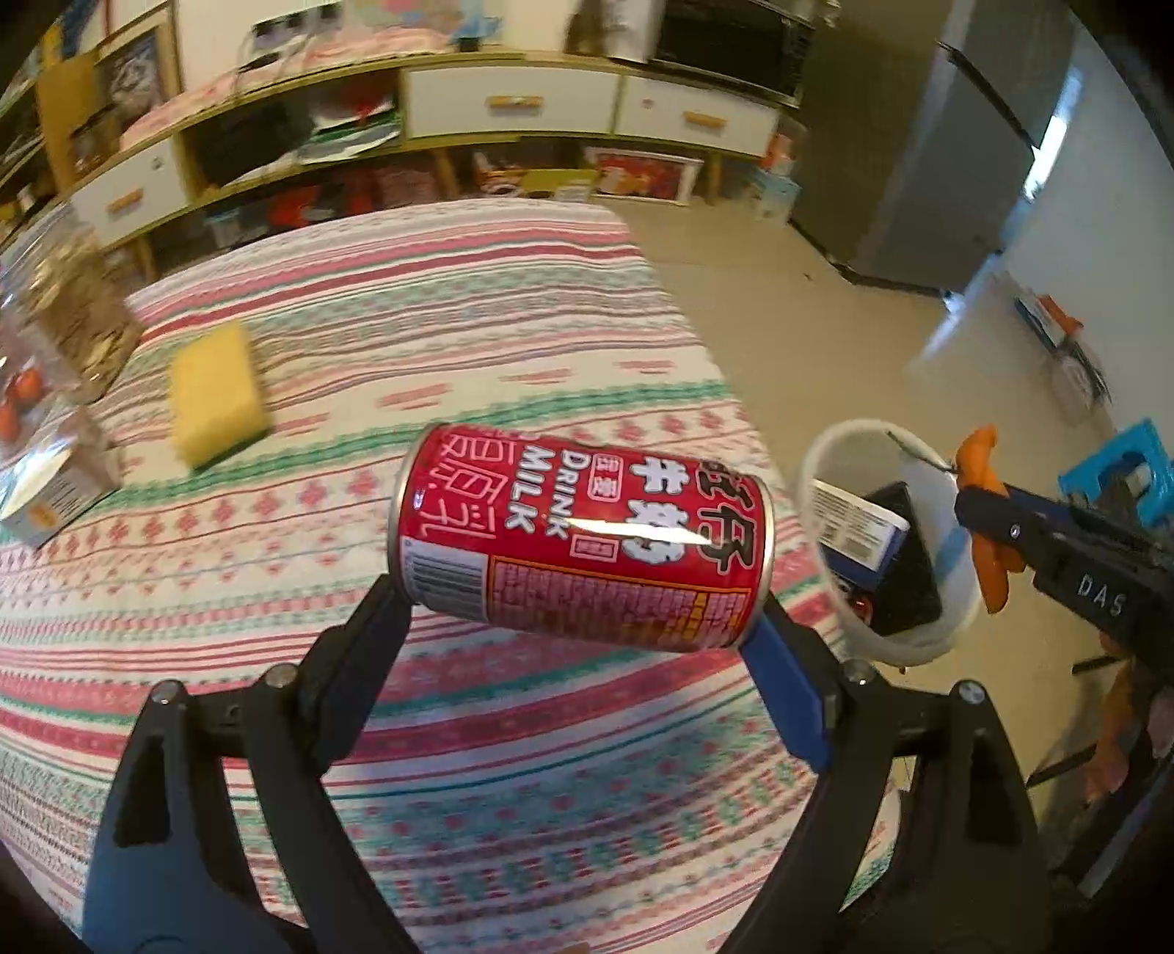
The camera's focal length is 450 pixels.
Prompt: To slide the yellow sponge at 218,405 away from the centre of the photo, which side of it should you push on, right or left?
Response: right

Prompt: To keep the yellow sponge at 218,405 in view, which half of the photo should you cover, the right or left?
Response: right

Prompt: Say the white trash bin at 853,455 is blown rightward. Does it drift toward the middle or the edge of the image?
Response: the edge

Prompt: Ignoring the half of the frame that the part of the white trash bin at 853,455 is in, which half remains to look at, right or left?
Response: left

